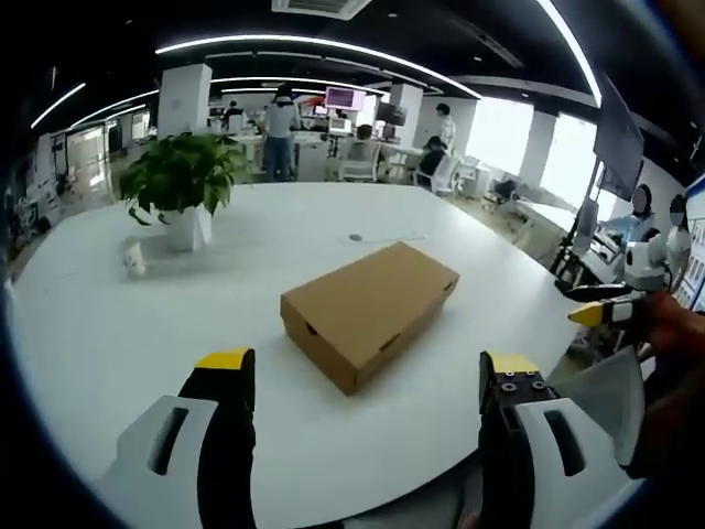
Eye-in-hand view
Would the spot at pixel (243, 293) be farther from the viewpoint than the plain brown cardboard shoe box at (370, 313)? Reply YES or NO.
=> YES
Is the spot at pixel (362, 79) more remote from the camera than the spot at pixel (277, 208)? Reply YES or NO.
=> YES
Is the spot at pixel (321, 153) farther from the camera than the spot at pixel (288, 427), or is it the other way around?
=> the spot at pixel (321, 153)
Estimate depth: the spot at pixel (333, 118). Give it in cm.
=> 314.7 cm
Work out how far the spot at pixel (552, 299) is from the camera's viewpoint. Give it in cm.
=> 55.9 cm
In the actual world, the spot at pixel (321, 153) is how far from the plain brown cardboard shoe box at (370, 313)? Give it in cm.
=> 317.7 cm
